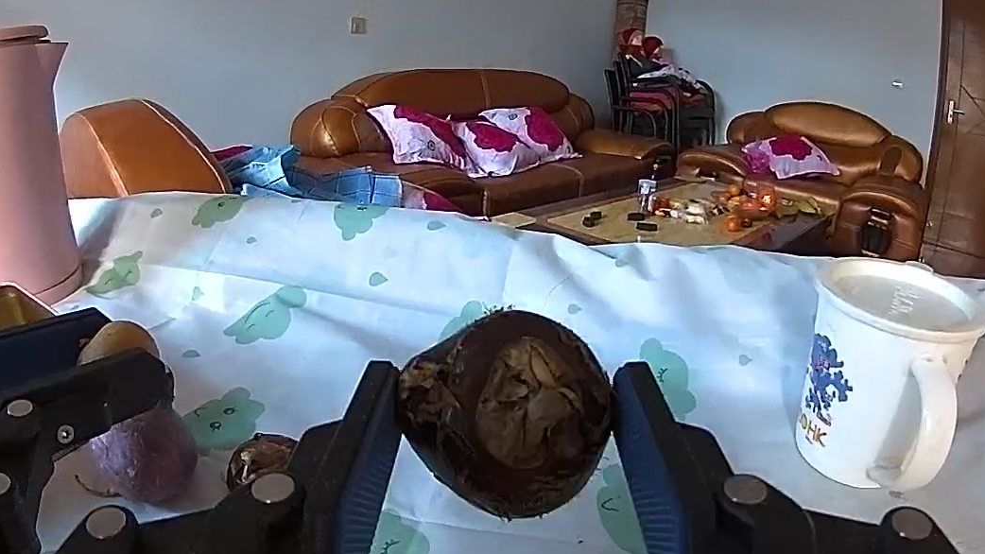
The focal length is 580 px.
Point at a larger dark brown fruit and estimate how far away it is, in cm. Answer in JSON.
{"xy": [508, 413], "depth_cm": 10.4}
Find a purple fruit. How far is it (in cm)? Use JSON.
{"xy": [144, 458], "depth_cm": 19.1}
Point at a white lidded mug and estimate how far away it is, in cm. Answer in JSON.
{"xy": [886, 380], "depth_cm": 21.1}
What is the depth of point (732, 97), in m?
4.062
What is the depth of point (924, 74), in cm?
308.7
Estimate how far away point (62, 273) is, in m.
0.387
